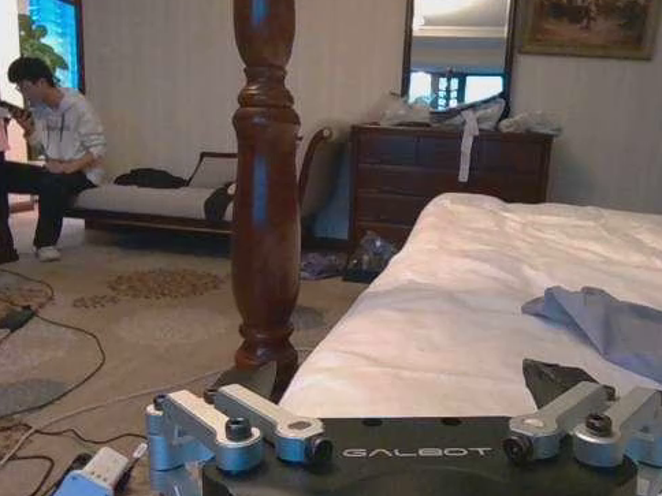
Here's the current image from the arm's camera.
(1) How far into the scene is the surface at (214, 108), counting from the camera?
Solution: about 12.9 ft
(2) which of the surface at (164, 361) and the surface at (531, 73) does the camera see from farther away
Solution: the surface at (531, 73)
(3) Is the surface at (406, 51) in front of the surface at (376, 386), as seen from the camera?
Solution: no
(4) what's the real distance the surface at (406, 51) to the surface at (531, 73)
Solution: about 2.7 ft
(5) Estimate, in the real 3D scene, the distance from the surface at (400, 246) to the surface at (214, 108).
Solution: about 5.6 ft
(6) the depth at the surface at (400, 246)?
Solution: about 10.7 ft
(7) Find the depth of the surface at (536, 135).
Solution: about 9.7 ft
